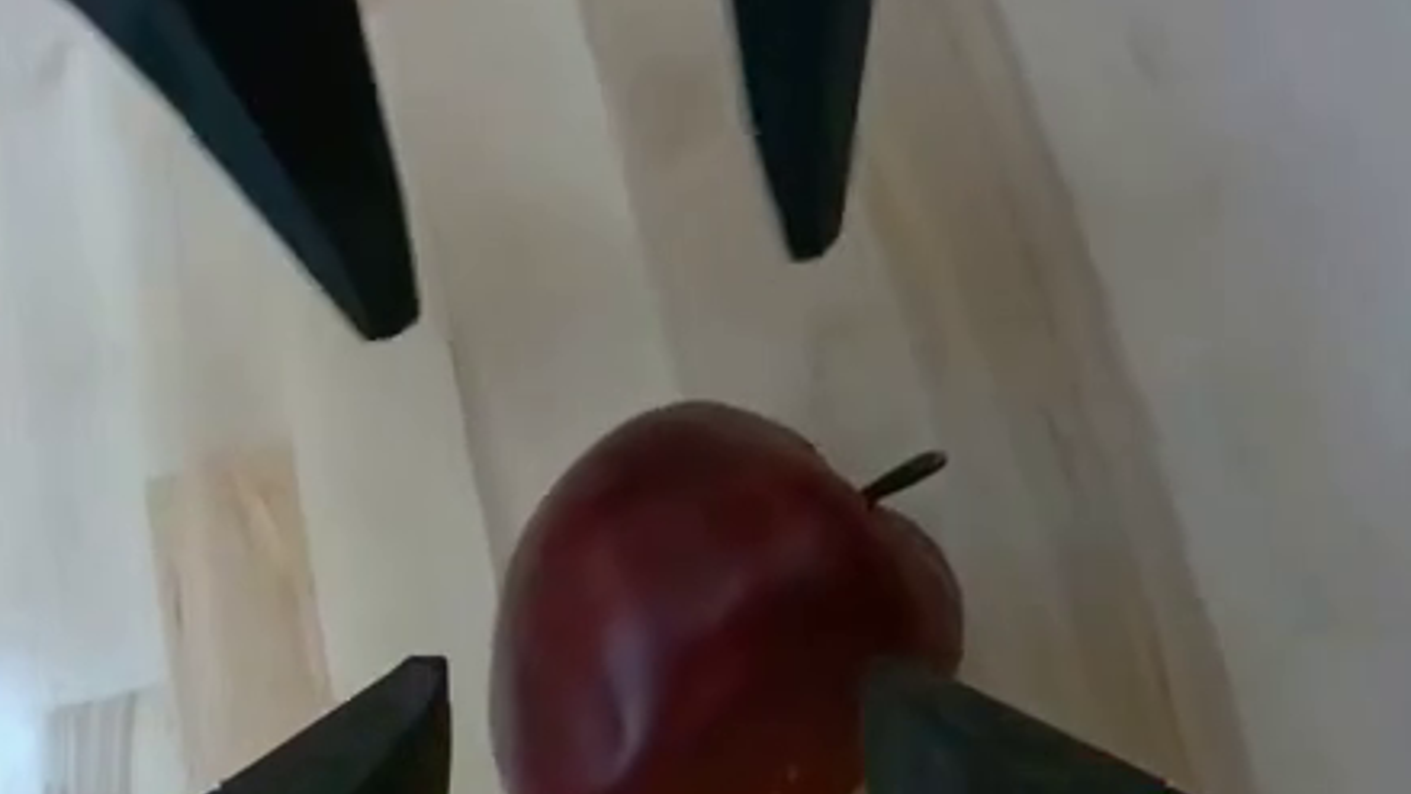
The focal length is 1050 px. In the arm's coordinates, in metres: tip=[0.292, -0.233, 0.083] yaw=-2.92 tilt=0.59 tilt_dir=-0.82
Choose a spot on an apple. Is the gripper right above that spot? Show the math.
Apple: pixel (724, 577)
Spot straight below the gripper: (716, 694)
Error right in the image ≈ 0.002 m
Error up in the image ≈ 0.016 m
Image right, in the arm's axes = (cos(yaw), sin(yaw)) = (cos(-2.92), sin(-2.92)) = (-0.976, -0.220)
Image up, in the arm's axes = (-sin(yaw), cos(yaw)) = (0.220, -0.976)
Move = error right · image right + error up · image up = 0.002 · (-0.976, -0.220) + 0.016 · (0.220, -0.976) = (0.002, -0.016) m
Goal = tip + move = (0.292, -0.233) + (0.002, -0.016) = (0.294, -0.249) m
Distance to move = √(0.002² + (-0.016)²) = 0.016 m
Lined up (within 0.02 m)? 0.016 < 0.02, so yes
